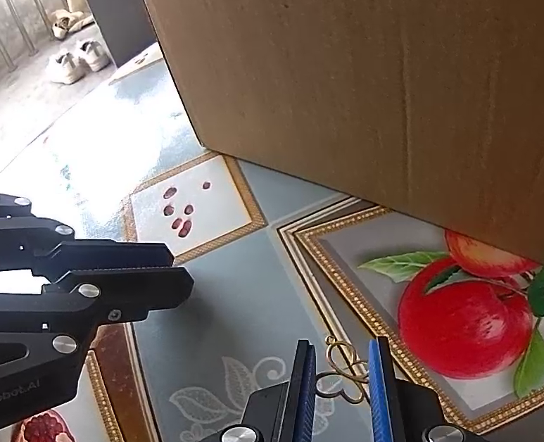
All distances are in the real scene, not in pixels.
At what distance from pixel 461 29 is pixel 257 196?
0.140m

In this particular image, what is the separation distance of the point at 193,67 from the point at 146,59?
0.601 ft

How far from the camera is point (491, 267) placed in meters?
0.173

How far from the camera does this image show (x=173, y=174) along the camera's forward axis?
0.258 meters

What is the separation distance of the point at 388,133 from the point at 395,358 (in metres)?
0.091

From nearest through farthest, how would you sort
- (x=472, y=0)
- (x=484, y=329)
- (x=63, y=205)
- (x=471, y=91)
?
(x=472, y=0)
(x=471, y=91)
(x=484, y=329)
(x=63, y=205)

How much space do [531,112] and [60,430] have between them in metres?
0.232

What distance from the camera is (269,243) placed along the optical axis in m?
0.210

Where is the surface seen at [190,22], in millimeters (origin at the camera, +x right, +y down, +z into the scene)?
(-41, -93, 188)

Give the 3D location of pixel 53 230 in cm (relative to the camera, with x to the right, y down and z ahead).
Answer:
(-9.1, 0.2, 16.2)

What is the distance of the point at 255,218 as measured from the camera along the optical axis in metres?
0.222

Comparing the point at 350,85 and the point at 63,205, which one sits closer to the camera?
the point at 350,85

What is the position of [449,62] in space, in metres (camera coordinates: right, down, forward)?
(0.057, -0.054, 0.128)

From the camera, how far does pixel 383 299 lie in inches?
7.01

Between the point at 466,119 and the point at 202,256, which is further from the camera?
the point at 202,256

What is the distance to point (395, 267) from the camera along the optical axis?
0.186m

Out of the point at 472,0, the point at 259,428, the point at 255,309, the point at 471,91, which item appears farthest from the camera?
the point at 255,309

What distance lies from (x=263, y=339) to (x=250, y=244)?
52mm

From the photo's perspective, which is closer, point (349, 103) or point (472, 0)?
point (472, 0)

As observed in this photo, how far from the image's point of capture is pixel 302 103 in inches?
7.32

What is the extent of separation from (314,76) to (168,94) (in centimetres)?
17.9

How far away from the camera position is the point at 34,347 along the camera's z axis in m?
0.106

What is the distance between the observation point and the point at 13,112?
1517 millimetres
